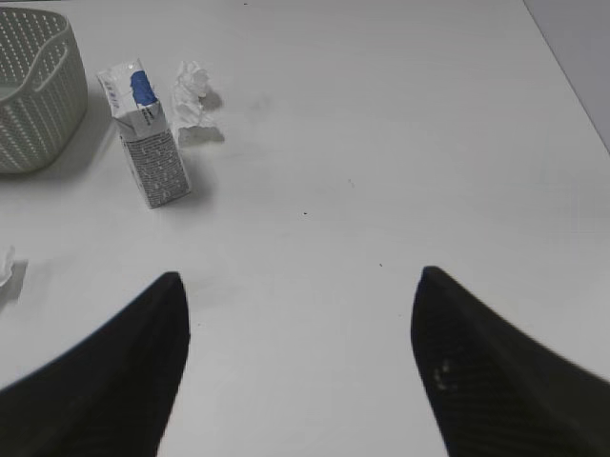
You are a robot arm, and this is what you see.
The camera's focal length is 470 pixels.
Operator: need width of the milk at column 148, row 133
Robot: 1.4 inches
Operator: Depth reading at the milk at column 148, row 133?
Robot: 13.7 inches
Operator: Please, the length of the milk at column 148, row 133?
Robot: 4.5 inches
